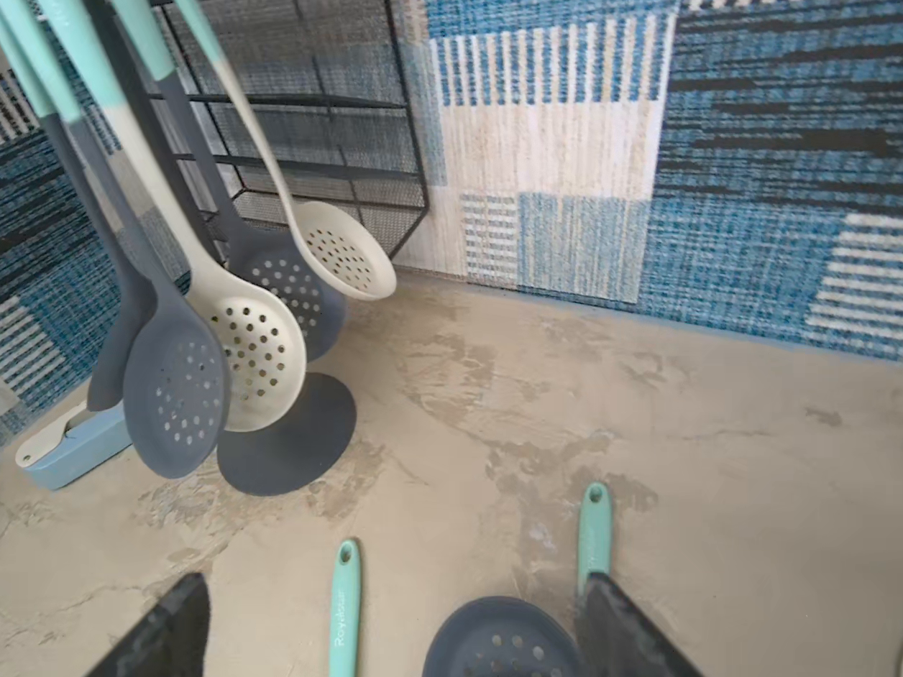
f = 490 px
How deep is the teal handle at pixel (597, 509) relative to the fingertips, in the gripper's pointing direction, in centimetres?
Depth-wise, along the approach, the teal handle at pixel (597, 509) lies in front of the fingers by 20.0 centimetres.

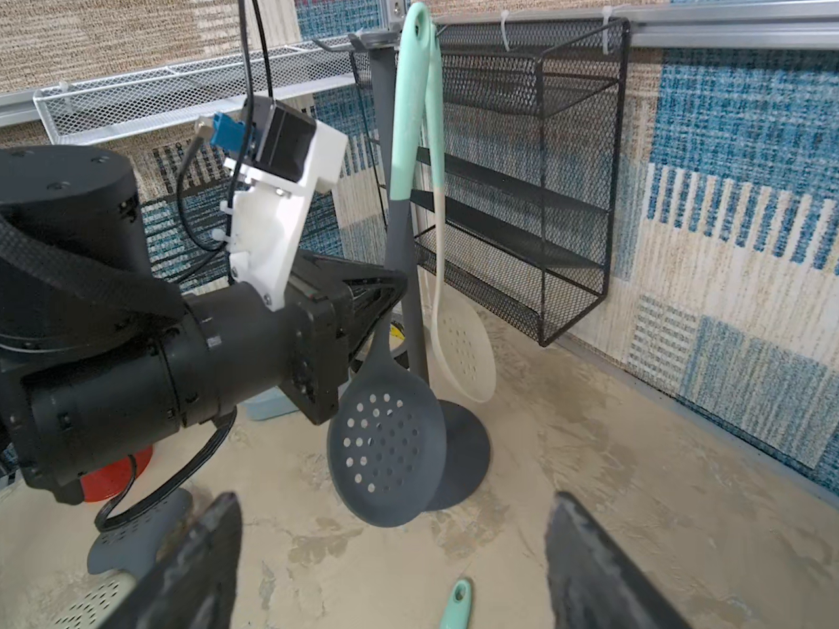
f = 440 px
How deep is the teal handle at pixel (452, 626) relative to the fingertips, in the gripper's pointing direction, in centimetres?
Depth-wise, along the approach, the teal handle at pixel (452, 626) lies in front of the fingers by 14.0 centimetres.

